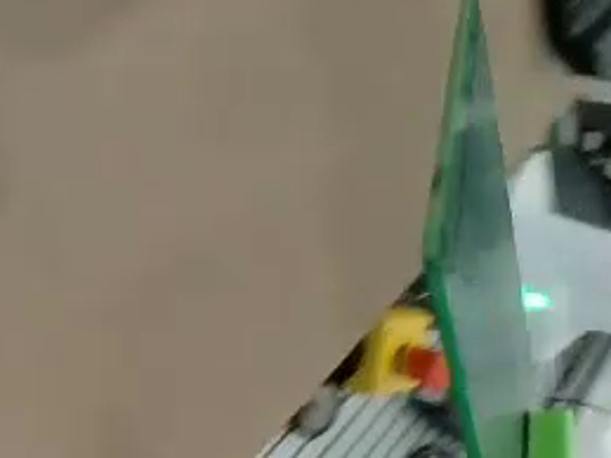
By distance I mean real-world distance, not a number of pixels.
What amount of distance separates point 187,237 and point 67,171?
8.2 centimetres

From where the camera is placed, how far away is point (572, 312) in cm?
89.4

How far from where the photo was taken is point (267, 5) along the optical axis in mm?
428

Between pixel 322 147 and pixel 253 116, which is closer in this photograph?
pixel 253 116

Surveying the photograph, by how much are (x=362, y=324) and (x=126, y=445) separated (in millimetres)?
197

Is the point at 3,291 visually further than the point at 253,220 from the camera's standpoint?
No

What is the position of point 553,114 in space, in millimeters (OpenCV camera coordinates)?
(214, -100, 718)

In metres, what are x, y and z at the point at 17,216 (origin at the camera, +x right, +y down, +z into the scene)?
(-0.120, -0.005, 0.342)

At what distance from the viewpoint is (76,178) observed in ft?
1.184

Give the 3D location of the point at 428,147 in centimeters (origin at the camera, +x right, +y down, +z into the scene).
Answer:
(8.3, -5.6, 57.6)

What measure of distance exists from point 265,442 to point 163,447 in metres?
0.085

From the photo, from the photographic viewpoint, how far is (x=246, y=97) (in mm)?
430

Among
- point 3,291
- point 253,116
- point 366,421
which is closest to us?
point 3,291

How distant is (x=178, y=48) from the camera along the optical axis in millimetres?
388

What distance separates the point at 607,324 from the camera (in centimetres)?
86.9

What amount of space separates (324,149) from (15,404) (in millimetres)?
227

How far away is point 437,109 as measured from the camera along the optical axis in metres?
0.573

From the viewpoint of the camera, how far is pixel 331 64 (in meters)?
0.476

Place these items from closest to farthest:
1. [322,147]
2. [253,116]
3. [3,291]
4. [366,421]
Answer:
[3,291] < [253,116] < [322,147] < [366,421]

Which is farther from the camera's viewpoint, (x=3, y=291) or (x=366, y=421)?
(x=366, y=421)

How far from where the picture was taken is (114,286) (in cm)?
39.2

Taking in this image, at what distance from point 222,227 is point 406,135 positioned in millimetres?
169

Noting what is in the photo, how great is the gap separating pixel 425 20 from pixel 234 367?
0.826ft
